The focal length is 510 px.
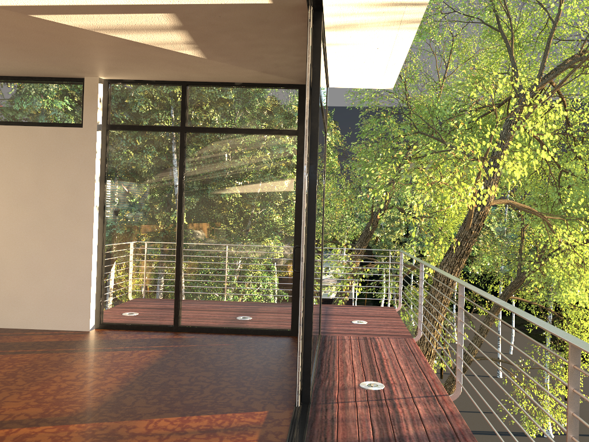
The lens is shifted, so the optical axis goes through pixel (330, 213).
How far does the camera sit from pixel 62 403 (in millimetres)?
3074

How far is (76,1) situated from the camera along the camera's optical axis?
275 centimetres

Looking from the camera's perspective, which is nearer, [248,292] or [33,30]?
[33,30]

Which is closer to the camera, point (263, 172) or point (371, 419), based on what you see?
point (371, 419)

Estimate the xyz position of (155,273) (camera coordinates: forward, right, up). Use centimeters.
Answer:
(504, -174, -60)

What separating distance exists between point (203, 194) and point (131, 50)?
168cm

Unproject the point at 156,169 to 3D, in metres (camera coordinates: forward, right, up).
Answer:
(5.05, -1.72, 0.44)

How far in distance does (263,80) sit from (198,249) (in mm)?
1769

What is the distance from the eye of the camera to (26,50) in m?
3.79

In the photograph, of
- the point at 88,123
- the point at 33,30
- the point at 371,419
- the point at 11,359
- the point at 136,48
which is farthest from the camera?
the point at 88,123

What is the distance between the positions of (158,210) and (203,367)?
183 centimetres

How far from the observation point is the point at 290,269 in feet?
16.5

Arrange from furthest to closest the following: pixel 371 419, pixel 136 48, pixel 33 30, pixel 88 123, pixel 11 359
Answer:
pixel 88 123 → pixel 11 359 → pixel 136 48 → pixel 33 30 → pixel 371 419

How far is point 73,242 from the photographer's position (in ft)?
16.2

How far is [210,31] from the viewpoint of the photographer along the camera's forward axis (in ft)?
11.1

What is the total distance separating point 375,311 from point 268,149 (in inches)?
105

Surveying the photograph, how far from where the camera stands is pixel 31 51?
12.6 feet

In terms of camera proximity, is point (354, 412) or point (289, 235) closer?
point (354, 412)

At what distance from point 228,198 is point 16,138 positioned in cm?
214

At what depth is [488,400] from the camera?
33.7 meters

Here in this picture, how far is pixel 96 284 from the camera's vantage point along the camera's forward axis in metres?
5.04

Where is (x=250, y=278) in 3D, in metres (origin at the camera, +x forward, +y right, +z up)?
(5.02, -0.79, -0.64)

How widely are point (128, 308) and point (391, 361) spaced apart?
2.66 meters
